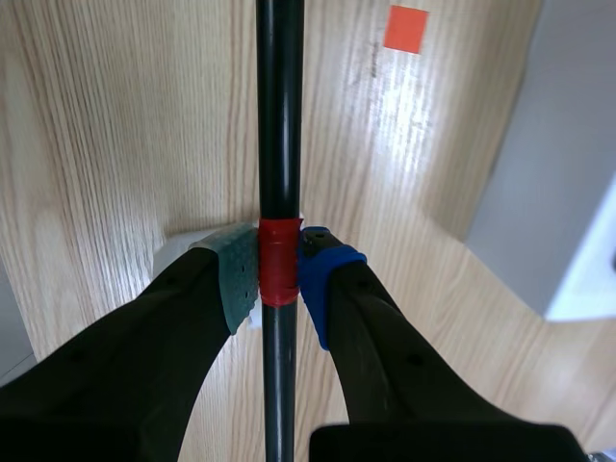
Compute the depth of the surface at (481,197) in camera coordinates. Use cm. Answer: 23.6 cm
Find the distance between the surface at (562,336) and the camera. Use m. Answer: 0.321 m
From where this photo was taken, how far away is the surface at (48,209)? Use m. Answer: 0.194 m
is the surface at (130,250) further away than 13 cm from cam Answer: yes
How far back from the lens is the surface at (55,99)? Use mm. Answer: 171 mm
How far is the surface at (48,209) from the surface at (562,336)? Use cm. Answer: 38.9 cm
